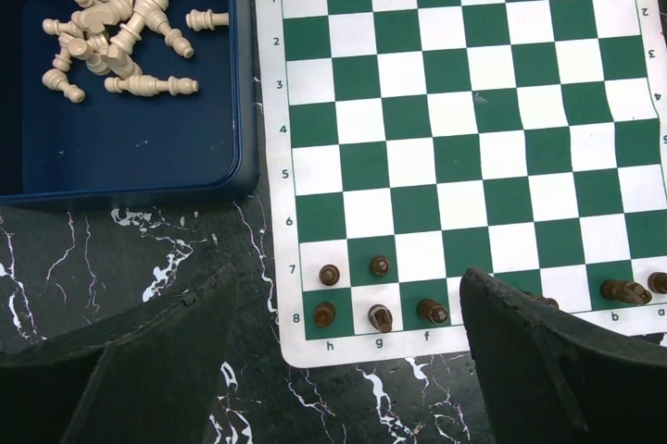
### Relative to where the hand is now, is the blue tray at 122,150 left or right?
Left.

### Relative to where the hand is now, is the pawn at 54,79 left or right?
Left.

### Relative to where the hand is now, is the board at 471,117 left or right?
Right.

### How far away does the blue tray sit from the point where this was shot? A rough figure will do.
Around 310 millimetres.

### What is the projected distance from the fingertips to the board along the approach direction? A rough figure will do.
Around 189 millimetres.

